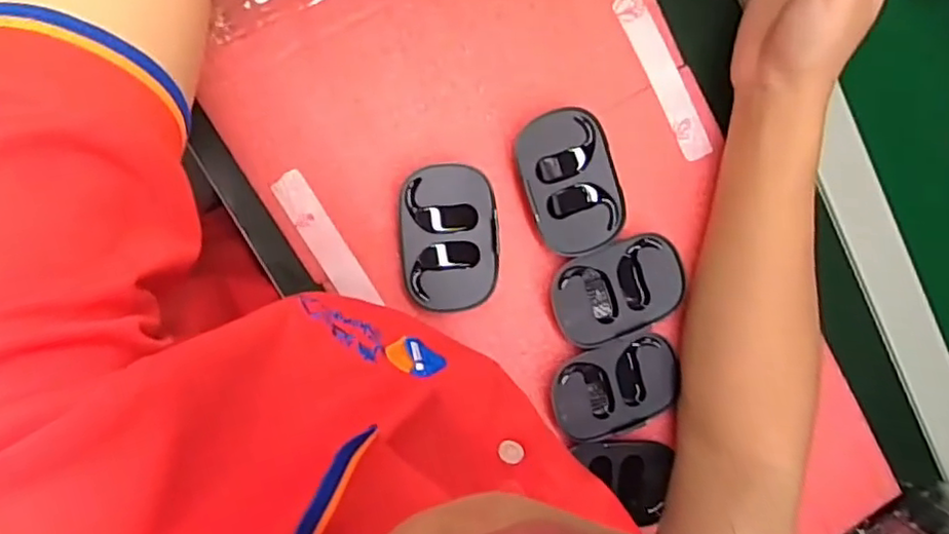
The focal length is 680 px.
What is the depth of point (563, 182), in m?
0.422
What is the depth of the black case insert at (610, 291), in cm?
44.0
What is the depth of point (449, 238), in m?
0.415
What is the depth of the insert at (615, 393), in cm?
44.3
